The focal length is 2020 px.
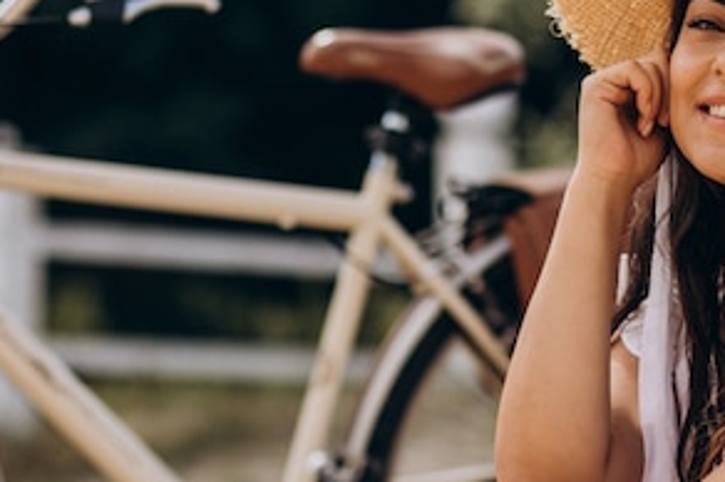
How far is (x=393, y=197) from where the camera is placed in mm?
3273

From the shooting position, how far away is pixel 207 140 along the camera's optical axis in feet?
31.3

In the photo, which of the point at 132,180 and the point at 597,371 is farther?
the point at 132,180

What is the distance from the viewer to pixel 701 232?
2320 mm

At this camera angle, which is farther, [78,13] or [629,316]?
[78,13]

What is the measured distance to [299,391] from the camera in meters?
7.24

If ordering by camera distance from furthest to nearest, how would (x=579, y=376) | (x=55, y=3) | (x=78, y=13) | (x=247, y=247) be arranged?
(x=55, y=3) > (x=247, y=247) > (x=78, y=13) > (x=579, y=376)

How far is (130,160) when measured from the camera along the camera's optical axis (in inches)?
373

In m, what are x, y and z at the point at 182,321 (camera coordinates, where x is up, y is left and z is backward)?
(-0.42, 0.93, -10.45)

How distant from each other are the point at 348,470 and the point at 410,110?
597 mm

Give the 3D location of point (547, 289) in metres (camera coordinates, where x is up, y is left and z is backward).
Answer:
(-0.05, -0.21, -2.26)

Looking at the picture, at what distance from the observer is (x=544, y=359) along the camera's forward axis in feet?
7.35

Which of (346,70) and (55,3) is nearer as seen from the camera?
(346,70)

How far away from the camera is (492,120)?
7153 mm

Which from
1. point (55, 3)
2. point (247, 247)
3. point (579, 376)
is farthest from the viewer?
point (55, 3)

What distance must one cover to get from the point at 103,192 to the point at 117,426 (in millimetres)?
365

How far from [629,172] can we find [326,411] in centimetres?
109

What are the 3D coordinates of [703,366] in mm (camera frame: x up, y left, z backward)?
(-140, -380, -2245)

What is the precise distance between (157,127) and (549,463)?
24.4 feet

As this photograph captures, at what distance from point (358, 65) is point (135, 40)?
21.6 ft

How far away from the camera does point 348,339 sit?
3280mm

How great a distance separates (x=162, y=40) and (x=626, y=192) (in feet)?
24.9

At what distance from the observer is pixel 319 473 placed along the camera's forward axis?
3230mm
